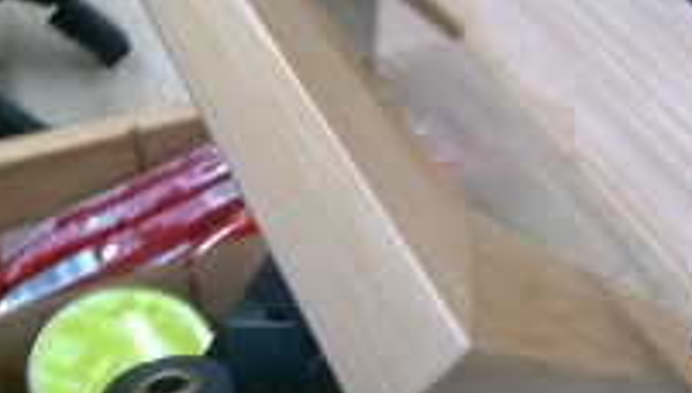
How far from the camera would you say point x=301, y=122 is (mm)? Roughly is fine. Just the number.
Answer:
75
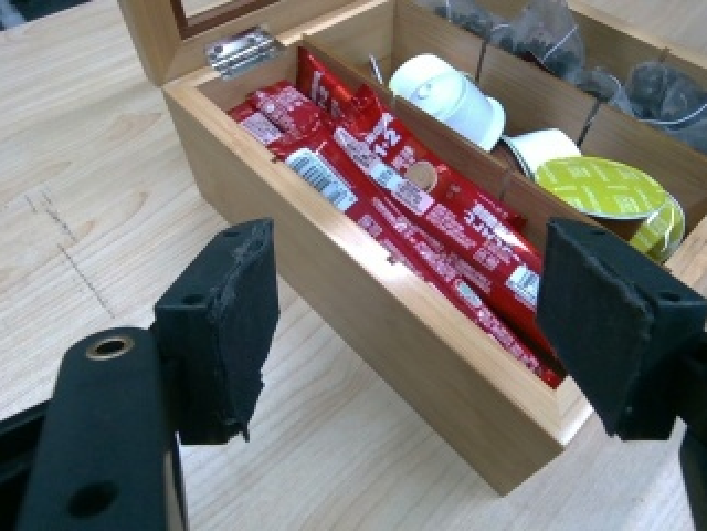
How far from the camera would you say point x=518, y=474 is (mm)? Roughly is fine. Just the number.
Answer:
166
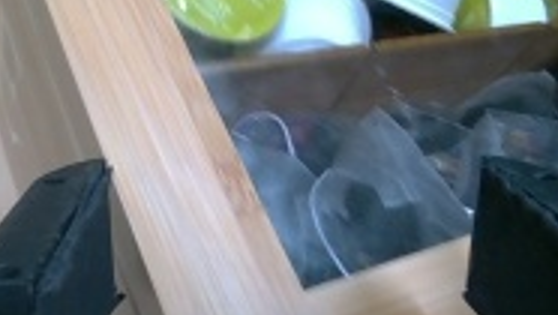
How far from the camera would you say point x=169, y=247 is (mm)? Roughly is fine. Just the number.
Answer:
100
